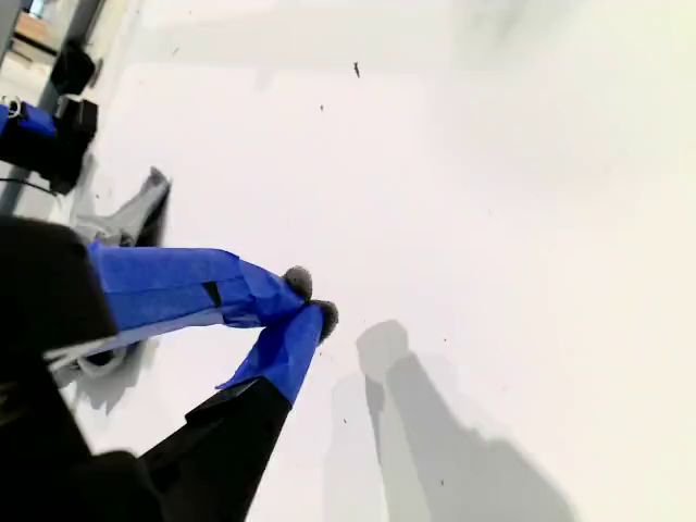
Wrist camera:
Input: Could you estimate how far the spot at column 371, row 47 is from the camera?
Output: 19.8 centimeters
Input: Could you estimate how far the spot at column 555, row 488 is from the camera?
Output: 10.9 centimeters
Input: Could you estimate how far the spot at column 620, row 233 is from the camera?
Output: 11.3 centimeters
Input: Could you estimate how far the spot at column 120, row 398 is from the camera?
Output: 27.8 centimeters
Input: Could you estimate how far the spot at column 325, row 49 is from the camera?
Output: 22.3 centimeters
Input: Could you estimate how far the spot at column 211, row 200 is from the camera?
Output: 26.7 centimeters
